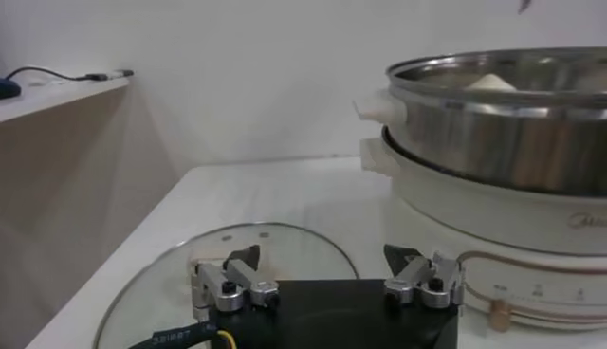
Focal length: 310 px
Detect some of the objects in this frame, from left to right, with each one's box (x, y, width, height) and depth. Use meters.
1. glass lid: [93, 223, 266, 126]; 0.362 m
2. white electric cooker: [361, 129, 246, 202]; 0.258 m
3. white food piece: [466, 74, 51, 17]; 0.384 m

